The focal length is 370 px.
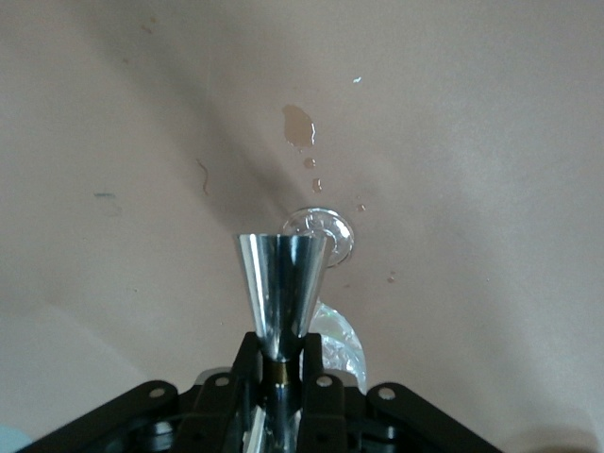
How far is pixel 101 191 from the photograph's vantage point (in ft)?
1.10

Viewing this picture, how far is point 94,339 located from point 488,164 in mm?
488

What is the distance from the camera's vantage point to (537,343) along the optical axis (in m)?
0.40

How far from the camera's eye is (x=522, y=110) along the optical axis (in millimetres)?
265

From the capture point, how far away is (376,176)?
0.30 metres

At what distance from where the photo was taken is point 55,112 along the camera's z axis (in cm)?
29.5

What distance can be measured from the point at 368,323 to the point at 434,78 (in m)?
0.26

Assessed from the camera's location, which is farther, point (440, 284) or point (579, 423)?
point (579, 423)

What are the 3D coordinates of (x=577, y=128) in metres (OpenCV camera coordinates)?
(0.202, -0.075, 0.269)

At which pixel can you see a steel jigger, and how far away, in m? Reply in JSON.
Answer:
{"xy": [281, 284], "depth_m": 0.128}

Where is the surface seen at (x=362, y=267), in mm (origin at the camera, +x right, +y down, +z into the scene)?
(57, 36, 360)

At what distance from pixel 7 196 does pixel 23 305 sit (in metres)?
0.16

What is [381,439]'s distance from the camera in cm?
10.6

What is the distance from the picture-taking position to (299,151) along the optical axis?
0.30 meters

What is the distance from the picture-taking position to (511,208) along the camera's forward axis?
310mm

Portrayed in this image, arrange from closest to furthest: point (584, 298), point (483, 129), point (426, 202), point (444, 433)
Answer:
point (444, 433)
point (483, 129)
point (426, 202)
point (584, 298)

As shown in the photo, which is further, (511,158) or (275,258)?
(511,158)

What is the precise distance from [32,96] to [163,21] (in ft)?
0.43
